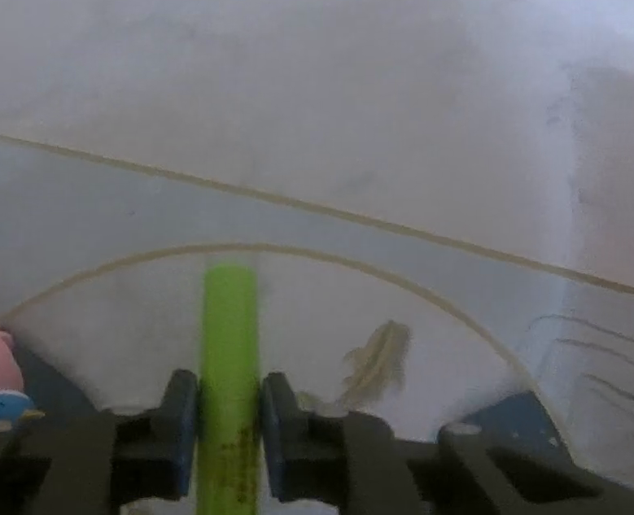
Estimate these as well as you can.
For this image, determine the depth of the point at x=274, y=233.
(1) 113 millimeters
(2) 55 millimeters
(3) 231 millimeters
3
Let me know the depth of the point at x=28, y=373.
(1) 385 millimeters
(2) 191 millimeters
2
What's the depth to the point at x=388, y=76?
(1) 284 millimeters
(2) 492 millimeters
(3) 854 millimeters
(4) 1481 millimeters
1
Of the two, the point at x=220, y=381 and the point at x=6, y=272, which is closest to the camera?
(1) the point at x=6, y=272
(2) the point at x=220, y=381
2
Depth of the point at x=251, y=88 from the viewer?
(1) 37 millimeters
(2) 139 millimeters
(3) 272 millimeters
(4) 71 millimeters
3
